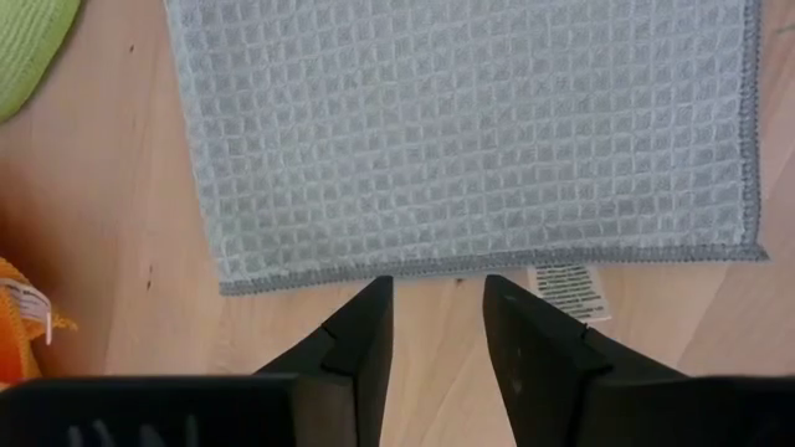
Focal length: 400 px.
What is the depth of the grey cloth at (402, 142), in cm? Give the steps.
Actual span ≈ 21.1 cm
Edge pixels: (190, 147), (756, 136)
Span in the image = sqrt((756 - 190)^2 + (147 - 136)^2) = 566 px
Depth = focal length * actual span / span in the image = 400 * 21.1 / 566 = 14.9 cm
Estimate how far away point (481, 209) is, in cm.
15.5
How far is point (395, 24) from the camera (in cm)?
14.4
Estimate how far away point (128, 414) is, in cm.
3.5
